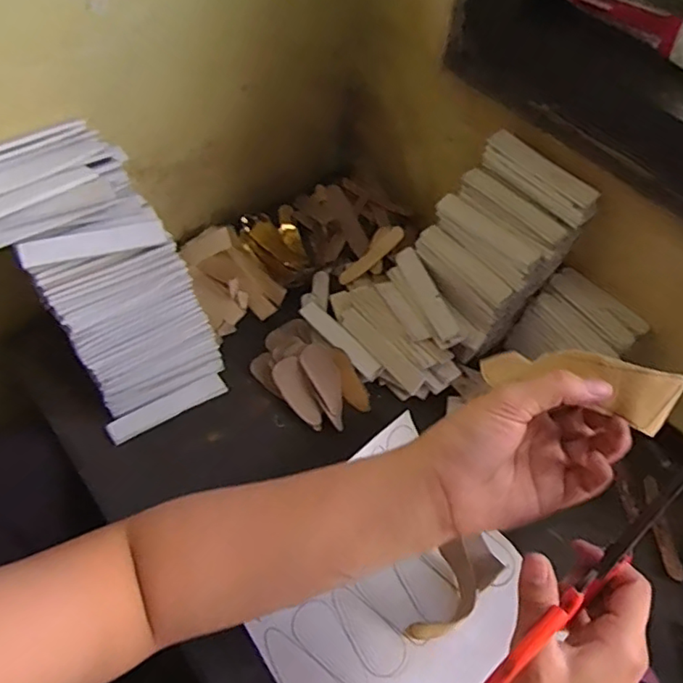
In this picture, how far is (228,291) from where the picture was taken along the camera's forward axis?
1.855 feet

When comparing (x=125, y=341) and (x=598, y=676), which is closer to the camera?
(x=598, y=676)

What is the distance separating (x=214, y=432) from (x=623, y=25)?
47.5 cm

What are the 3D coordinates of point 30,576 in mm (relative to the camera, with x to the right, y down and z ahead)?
(-168, 127, 304)

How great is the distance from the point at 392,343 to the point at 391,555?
25.3 centimetres

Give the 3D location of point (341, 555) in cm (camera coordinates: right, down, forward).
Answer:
(0.0, 12.0, 31.7)

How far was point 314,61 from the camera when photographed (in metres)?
0.60

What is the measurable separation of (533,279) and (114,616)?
16.46 inches

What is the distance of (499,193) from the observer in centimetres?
50.7

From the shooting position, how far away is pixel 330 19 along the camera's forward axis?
57.5 centimetres

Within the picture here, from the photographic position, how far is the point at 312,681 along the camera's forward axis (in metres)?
0.41

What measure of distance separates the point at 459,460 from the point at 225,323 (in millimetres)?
329

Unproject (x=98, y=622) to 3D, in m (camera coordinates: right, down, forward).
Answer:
(-0.131, 0.151, 0.303)

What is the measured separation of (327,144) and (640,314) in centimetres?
39.6

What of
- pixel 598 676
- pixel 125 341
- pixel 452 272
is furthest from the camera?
pixel 452 272

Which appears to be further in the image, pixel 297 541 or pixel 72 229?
pixel 72 229

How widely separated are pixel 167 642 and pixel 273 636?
0.299ft

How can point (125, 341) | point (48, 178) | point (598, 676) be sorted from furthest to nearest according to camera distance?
point (125, 341) > point (48, 178) > point (598, 676)

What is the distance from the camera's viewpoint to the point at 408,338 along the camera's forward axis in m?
0.54

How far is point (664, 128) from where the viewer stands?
54.6cm

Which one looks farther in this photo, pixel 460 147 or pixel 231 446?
pixel 460 147

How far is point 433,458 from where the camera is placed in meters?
0.31

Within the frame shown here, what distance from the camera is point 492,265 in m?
0.52
